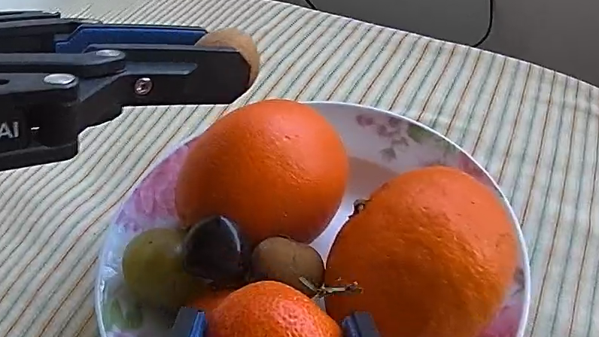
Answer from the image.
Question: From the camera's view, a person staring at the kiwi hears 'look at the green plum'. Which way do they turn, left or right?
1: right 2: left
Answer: 2

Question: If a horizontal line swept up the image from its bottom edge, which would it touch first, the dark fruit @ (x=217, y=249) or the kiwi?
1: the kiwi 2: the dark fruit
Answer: 2

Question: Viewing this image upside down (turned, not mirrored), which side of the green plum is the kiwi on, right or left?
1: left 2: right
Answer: 1

